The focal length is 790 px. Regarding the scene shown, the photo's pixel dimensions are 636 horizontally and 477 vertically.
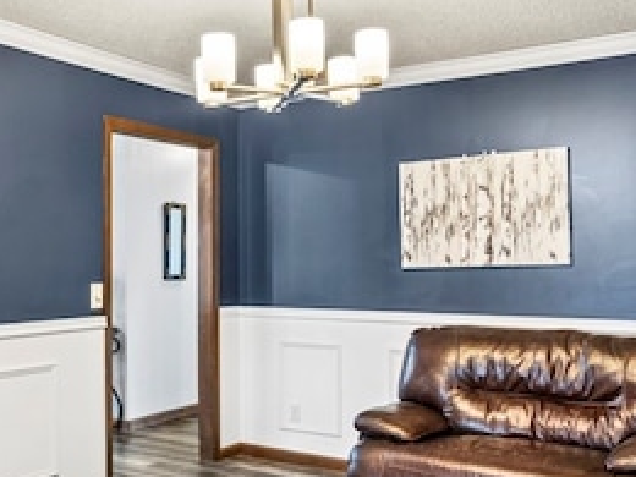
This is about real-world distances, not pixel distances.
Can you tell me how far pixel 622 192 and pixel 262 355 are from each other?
252 cm

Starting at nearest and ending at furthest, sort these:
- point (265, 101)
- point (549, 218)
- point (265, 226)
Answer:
1. point (265, 101)
2. point (549, 218)
3. point (265, 226)

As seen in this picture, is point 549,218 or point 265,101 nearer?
point 265,101

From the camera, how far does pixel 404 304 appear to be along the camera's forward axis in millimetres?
5094

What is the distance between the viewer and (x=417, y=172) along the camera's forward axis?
5.05 m

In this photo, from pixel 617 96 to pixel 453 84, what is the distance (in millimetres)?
928

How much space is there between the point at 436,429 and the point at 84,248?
7.03ft

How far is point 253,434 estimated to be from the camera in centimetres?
554

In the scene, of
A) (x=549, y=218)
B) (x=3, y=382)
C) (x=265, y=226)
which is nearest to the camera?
(x=3, y=382)

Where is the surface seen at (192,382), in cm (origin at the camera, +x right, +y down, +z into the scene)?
(-114, 130, 694)

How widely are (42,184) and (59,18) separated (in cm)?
88

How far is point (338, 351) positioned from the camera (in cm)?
529

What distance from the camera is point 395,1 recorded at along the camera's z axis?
372 cm

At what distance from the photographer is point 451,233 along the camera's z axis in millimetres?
4936

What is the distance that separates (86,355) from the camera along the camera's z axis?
14.2ft

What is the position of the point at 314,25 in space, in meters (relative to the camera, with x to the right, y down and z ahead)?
(-0.02, -0.71, 2.68)

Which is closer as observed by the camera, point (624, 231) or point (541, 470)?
point (541, 470)

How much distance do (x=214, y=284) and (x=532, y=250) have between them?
2056 mm

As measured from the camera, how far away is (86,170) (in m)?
4.37

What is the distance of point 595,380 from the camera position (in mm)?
4023

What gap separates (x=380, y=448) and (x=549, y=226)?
169cm

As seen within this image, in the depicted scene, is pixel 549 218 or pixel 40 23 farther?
pixel 549 218

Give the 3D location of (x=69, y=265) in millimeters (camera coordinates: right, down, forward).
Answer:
(-1390, 151, 4255)
